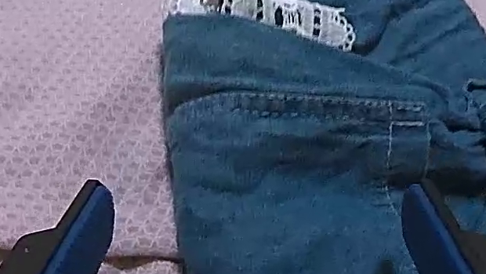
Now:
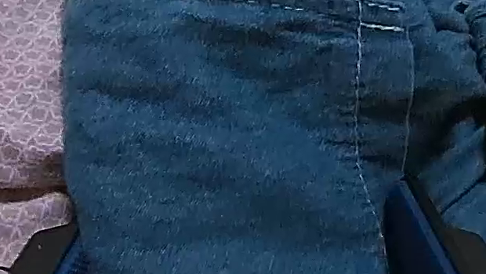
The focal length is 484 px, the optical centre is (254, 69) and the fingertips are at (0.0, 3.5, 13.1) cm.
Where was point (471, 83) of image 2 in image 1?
[480, 170]
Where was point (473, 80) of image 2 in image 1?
[482, 167]
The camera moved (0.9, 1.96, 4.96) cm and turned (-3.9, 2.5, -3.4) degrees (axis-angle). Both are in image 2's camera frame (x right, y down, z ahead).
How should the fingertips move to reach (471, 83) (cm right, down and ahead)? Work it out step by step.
Match in image 1: (480, 170)
Lens distortion: too large to triangulate
Estimated depth ≈ 11.2 cm
Right of the camera ≈ 5.4 cm
Down from the camera ≈ 0.3 cm
From the fingertips = (right, down, depth) − fingertips = (5.4, 0.3, 11.2) − (0.0, 3.5, 13.1) = (5.4, -3.2, -1.9) cm
Would the fingertips close on that exact spot? no
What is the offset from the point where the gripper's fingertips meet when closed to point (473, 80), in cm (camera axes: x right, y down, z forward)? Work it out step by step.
Match in image 1: (482, 167)
Lens distortion: too large to triangulate
Estimated depth ≈ 11.2 cm
Right of the camera ≈ 5.5 cm
Down from the camera ≈ 0.3 cm
From the fingertips = (right, down, depth) − fingertips = (5.5, 0.3, 11.2) − (0.0, 3.5, 13.1) = (5.5, -3.2, -1.9) cm
Would the fingertips close on that exact spot? no
